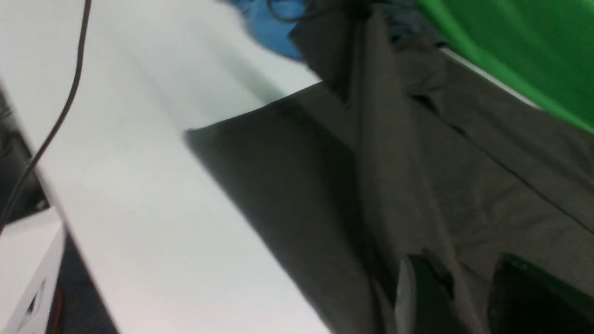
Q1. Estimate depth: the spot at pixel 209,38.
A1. approximately 76.9 cm

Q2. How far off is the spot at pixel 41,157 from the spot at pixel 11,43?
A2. approximately 30.0 cm

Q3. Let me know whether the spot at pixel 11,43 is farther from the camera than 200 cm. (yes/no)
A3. no

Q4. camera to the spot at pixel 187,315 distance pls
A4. approximately 43.6 cm

